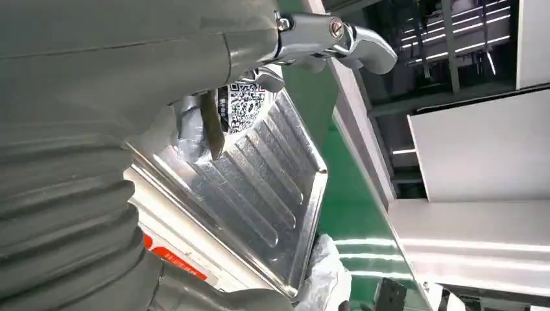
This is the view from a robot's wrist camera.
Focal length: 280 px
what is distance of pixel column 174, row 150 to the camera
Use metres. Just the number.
0.214
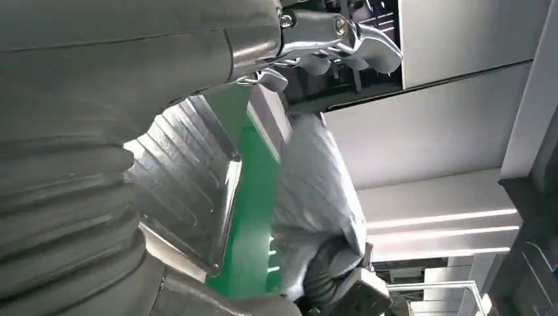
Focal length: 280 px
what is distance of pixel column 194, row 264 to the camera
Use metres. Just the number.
0.317
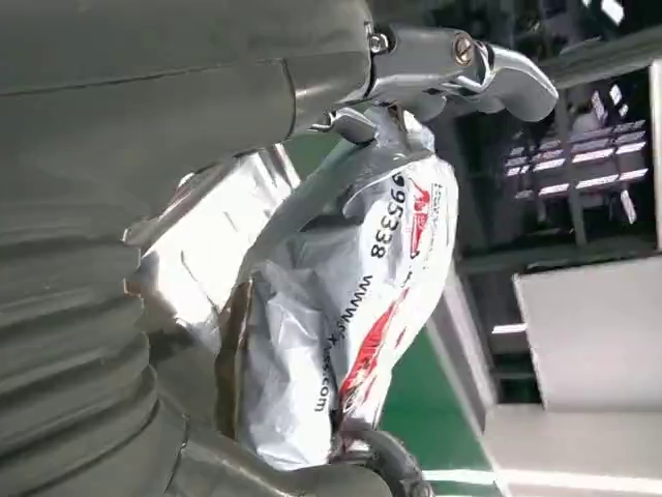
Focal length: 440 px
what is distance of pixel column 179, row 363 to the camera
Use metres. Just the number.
0.247
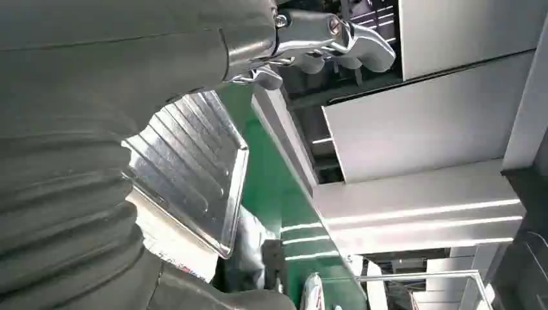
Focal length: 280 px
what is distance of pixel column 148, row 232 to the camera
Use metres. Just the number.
0.265
